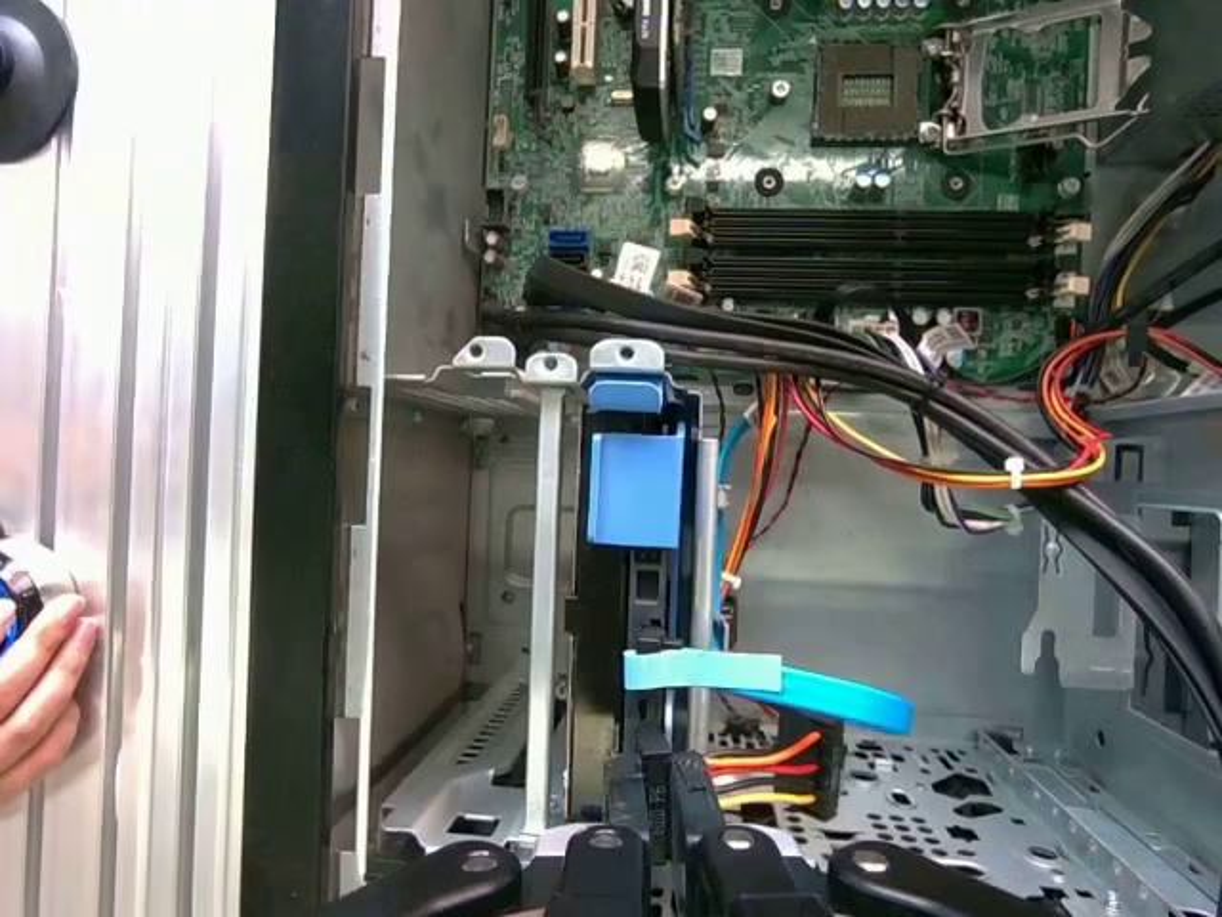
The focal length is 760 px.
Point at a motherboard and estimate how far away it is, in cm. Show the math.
Pixel: (715, 153)
Edges: (487, 169), (1088, 195)
Apparent size = √((1088 − 487)² + (195 − 169)²) = 602 px
Actual size ≈ 24.6 cm
Depth = focal length × actual size / apparent size = 760 × 24.6 / 602 = 31.1 cm
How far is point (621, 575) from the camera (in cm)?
18.2
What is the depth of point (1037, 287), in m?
0.296
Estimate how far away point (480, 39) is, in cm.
31.4
